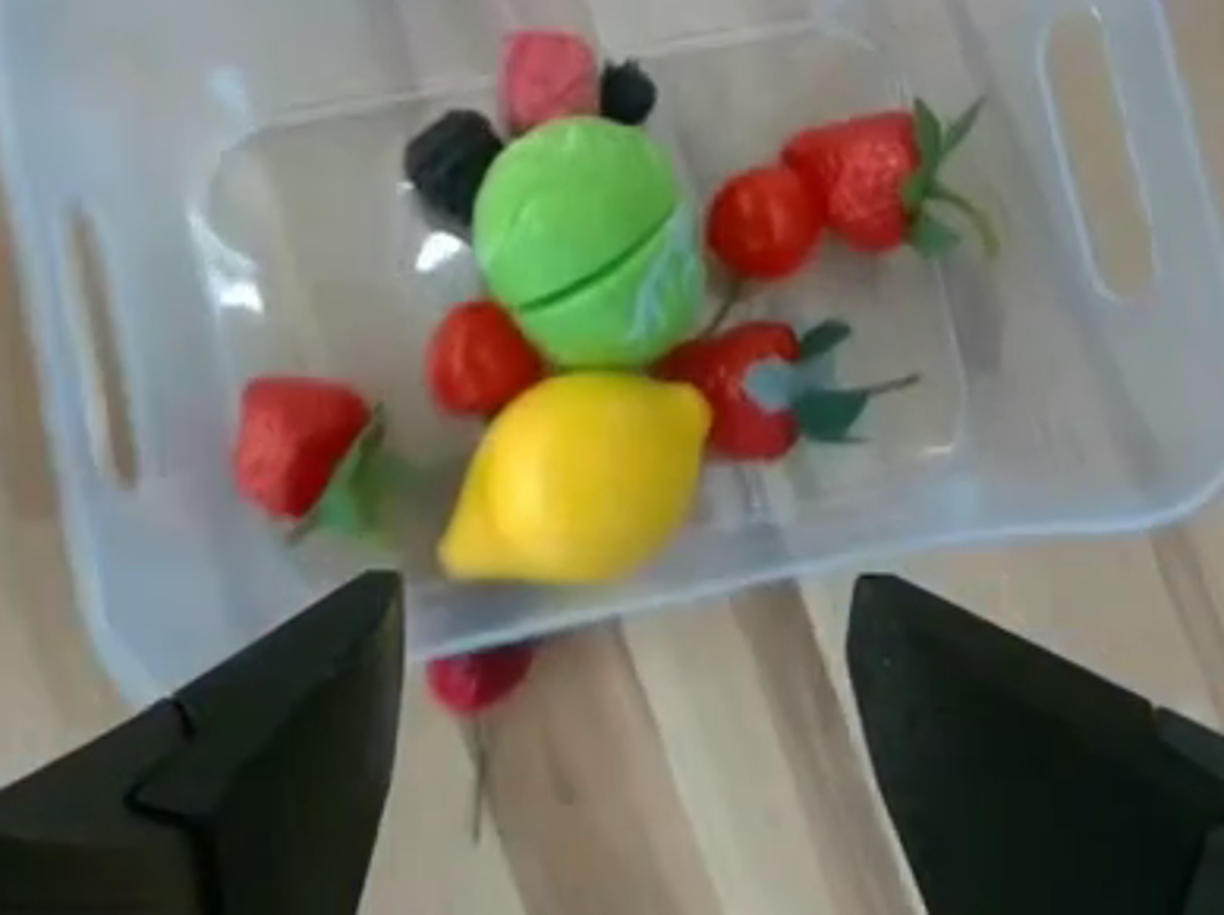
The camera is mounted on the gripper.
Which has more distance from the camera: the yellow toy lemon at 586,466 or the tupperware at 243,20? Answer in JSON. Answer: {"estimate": "tupperware"}
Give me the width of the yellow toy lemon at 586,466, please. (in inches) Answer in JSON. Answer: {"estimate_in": 1.9}
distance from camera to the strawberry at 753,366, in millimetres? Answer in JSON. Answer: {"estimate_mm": 213}
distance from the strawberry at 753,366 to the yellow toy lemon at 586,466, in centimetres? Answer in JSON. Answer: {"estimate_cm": 4.2}
